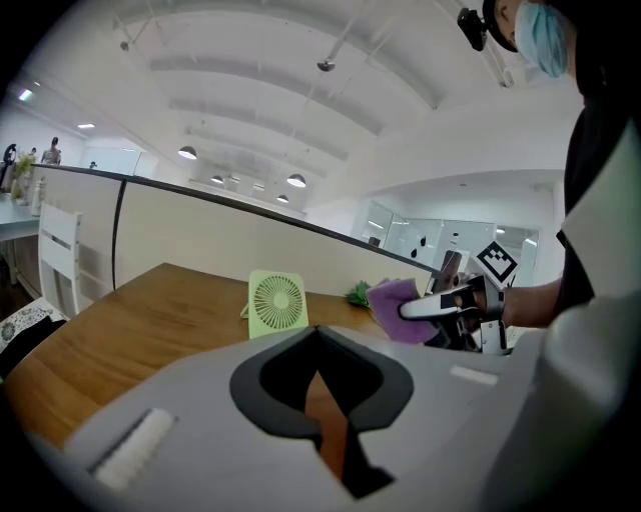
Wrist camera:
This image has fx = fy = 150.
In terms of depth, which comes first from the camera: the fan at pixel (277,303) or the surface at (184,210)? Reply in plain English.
The fan at pixel (277,303) is closest.

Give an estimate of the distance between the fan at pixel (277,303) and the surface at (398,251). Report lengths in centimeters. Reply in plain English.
I get 462 cm.

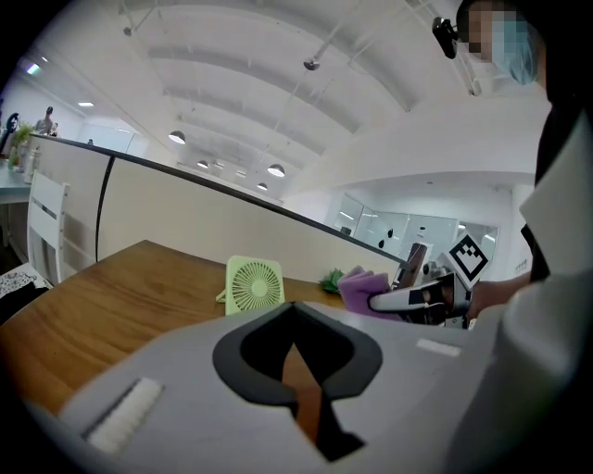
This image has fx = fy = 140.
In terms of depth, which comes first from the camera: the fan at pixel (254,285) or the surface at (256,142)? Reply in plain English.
The fan at pixel (254,285) is closest.

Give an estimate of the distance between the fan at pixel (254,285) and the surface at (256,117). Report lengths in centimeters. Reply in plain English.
I get 453 cm.

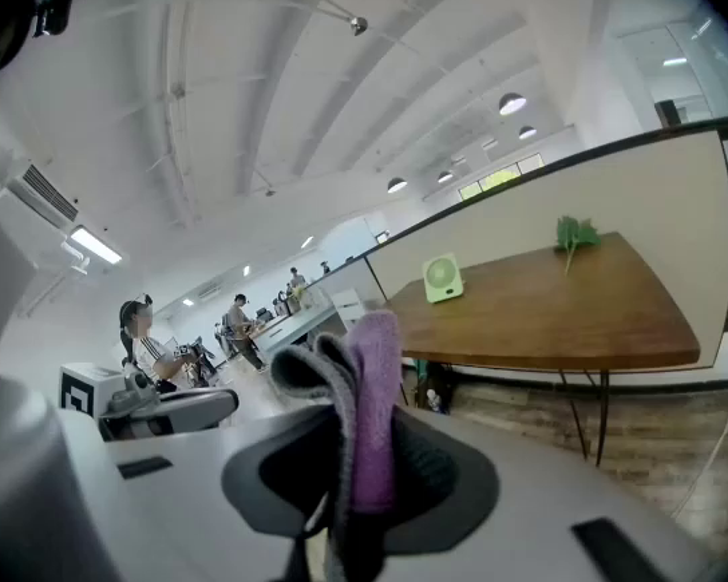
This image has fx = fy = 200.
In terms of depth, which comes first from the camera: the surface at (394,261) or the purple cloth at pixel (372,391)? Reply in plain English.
The purple cloth at pixel (372,391) is closest.

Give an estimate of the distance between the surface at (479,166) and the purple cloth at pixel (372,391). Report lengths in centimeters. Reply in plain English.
I get 677 cm.

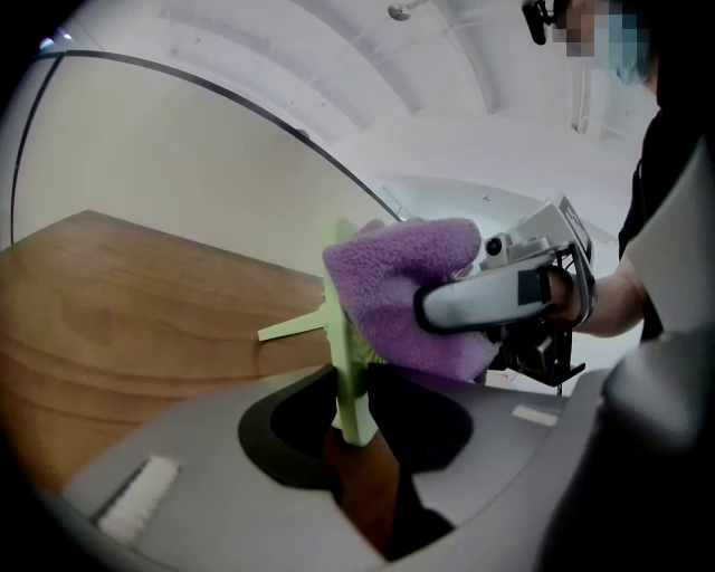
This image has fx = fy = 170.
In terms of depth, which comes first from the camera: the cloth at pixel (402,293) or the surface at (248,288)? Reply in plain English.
The cloth at pixel (402,293) is closest.

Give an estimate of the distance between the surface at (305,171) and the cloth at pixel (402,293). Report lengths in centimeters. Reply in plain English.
I get 34 cm.

